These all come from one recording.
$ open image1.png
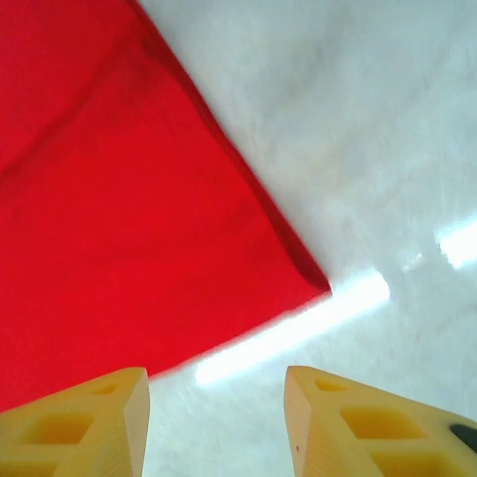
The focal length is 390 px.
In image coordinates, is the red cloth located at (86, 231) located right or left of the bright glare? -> Left
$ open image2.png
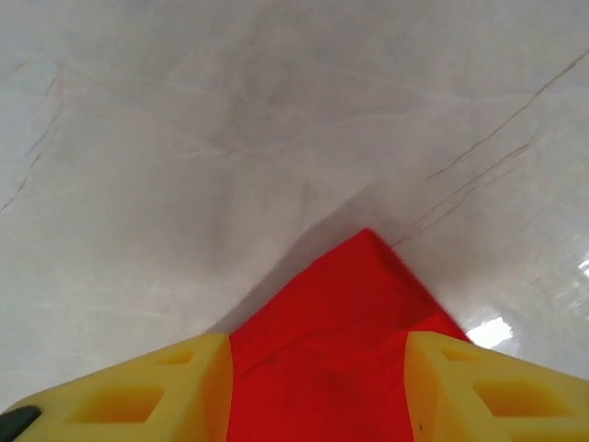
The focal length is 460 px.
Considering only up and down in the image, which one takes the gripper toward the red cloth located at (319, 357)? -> Down
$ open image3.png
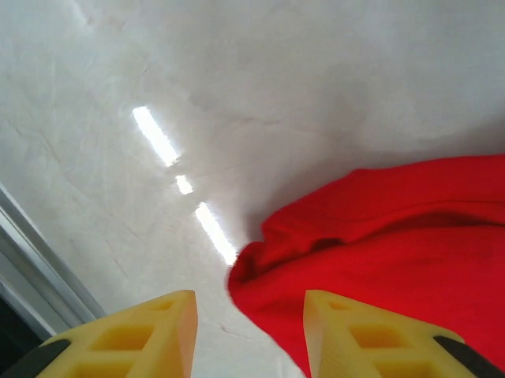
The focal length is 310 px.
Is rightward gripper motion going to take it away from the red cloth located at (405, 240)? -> No
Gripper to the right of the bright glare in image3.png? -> Yes
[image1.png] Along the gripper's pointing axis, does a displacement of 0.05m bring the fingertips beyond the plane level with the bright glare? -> No
